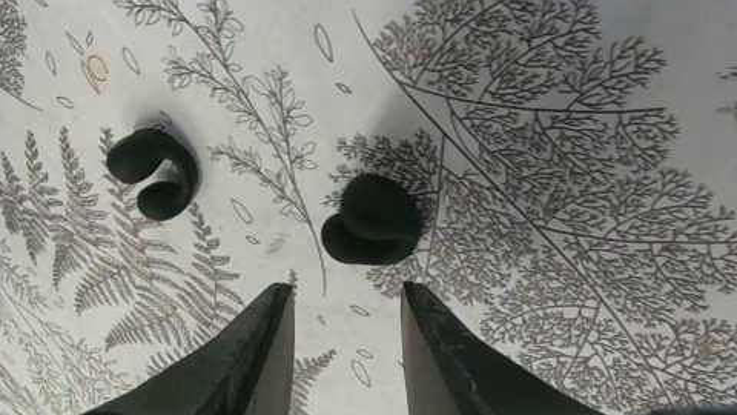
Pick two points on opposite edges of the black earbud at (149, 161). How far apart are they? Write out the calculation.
Real size: about 2.5 cm
Endpoints: (130, 136), (185, 208)
Apparent size = sqrt((185 - 130)^2 + (208 - 136)^2) = 91 px
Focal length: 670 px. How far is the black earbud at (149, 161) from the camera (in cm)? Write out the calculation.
Depth = focal length * real size / apparent size = 670 * 2.5 / 91 = 18.4 cm
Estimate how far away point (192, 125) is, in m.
0.184
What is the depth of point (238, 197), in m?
0.189
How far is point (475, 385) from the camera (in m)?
0.087
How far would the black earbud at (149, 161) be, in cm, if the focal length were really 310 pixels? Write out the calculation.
Depth = focal length * real size / apparent size = 310 * 2.5 / 91 = 8.5 cm
